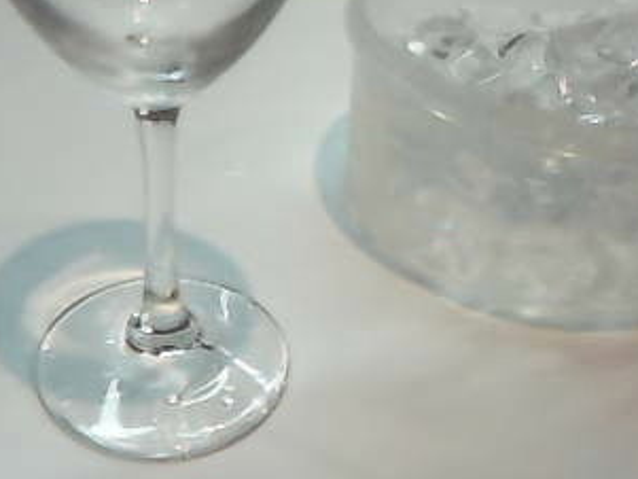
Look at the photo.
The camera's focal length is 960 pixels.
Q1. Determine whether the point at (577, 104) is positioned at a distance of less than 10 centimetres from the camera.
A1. no

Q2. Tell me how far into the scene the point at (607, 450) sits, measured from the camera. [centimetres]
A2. ~26.9 centimetres

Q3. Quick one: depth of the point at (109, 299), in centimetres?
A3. ~29.7 centimetres

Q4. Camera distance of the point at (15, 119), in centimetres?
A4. ~38.1 centimetres

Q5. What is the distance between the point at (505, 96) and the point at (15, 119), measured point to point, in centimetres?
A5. ~19.1 centimetres

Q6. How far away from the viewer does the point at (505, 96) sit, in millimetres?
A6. ~331 millimetres

